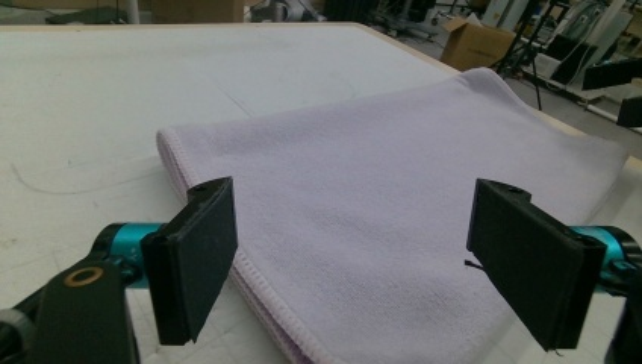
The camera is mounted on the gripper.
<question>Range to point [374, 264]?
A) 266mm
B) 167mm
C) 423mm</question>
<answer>B</answer>
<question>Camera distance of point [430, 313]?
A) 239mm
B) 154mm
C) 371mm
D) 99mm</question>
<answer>B</answer>
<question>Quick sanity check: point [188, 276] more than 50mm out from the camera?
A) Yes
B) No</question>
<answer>A</answer>
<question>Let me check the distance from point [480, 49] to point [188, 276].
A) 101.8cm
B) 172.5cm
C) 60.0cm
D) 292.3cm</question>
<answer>D</answer>
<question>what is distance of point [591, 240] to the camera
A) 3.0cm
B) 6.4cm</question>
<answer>B</answer>
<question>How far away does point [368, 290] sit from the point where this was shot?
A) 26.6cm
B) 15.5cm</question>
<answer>B</answer>
